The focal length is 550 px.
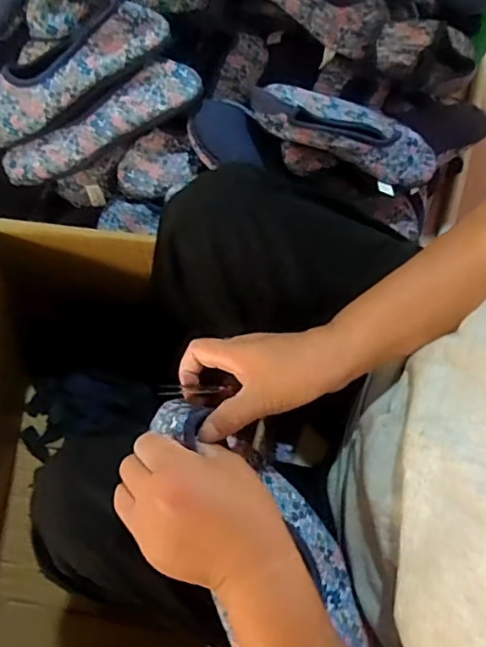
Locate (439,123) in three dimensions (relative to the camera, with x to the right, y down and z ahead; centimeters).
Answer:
(30.2, -30.6, 84.8)

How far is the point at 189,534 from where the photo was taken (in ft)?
1.160

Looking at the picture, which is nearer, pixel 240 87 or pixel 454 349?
pixel 454 349

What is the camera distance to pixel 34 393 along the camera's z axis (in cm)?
88.9

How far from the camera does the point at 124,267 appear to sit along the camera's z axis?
2.346 feet

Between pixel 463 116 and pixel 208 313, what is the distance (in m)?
0.583

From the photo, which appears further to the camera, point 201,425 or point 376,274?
point 376,274

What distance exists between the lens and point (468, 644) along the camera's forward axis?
28.3 cm

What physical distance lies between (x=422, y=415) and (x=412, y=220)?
507 millimetres

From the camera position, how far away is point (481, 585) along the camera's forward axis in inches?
10.93

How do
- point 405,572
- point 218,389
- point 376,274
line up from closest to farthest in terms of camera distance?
point 405,572, point 218,389, point 376,274

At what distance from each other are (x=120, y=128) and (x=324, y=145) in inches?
9.88

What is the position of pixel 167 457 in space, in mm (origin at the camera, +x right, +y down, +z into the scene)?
(-50, 89, 366)

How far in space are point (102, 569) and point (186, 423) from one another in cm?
15.2

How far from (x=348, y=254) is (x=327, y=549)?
0.252 metres

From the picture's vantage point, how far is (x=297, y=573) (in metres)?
0.356

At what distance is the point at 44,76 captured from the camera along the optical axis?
643 millimetres

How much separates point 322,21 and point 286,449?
21.49 inches

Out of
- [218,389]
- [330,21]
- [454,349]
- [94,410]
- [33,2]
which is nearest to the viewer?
[454,349]

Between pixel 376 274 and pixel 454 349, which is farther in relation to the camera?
pixel 376 274

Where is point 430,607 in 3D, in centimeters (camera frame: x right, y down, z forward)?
(10.5, 15.9, 31.1)

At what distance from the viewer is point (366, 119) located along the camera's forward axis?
2.385ft

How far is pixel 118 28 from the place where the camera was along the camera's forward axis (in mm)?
614
